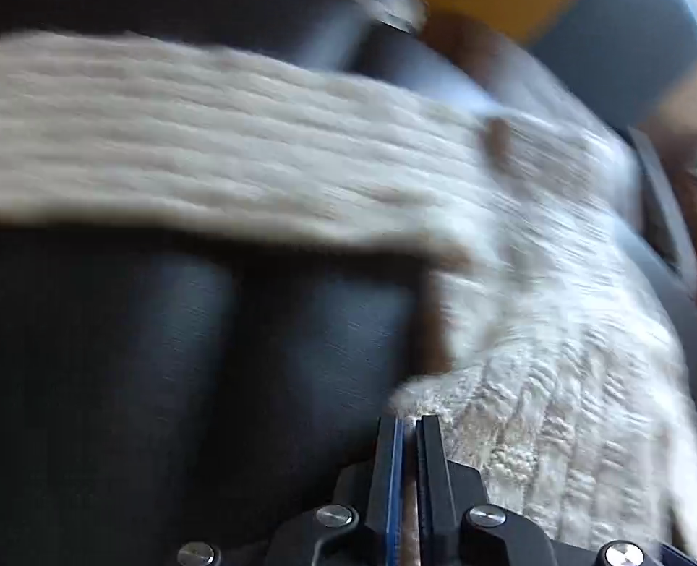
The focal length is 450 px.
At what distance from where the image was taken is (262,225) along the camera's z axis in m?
0.19

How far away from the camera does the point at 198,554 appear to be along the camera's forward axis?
0.07 m

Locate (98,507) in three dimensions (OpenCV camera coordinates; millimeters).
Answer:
(-89, 74, 122)

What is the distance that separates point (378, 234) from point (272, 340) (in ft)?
0.25

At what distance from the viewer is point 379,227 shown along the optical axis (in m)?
0.22

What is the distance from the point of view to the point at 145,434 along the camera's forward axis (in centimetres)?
14.3

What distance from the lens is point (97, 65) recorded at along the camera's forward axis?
18.7cm

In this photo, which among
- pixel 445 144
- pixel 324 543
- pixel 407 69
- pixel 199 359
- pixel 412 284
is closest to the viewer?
pixel 324 543

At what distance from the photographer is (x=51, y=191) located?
0.15 m

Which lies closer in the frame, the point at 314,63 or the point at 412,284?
the point at 412,284

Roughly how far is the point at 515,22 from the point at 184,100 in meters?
0.83

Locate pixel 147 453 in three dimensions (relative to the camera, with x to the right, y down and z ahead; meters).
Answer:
(-0.074, 0.059, 0.140)

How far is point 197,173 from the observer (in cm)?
18.7

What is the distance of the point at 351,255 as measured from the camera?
0.21 m

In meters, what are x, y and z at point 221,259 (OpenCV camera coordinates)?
(-0.053, -0.010, 0.180)

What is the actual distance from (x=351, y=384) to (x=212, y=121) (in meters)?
0.14

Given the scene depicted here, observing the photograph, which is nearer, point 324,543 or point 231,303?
point 324,543

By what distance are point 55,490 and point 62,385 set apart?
3.7 cm

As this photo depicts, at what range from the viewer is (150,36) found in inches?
8.50

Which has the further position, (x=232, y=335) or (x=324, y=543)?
(x=232, y=335)

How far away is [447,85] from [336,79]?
15.3 cm

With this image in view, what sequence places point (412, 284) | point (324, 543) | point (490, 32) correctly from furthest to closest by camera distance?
point (490, 32) > point (412, 284) > point (324, 543)
